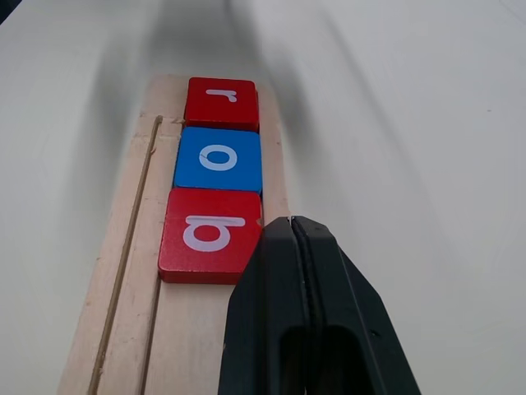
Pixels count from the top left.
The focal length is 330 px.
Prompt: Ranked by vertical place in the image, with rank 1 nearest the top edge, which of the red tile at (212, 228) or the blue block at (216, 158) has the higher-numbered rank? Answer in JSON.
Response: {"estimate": "the red tile"}

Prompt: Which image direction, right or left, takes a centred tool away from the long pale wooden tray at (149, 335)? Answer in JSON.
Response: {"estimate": "right"}

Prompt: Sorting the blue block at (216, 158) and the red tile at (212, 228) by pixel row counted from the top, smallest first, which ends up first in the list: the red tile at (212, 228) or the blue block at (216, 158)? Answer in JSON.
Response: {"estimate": "the blue block"}

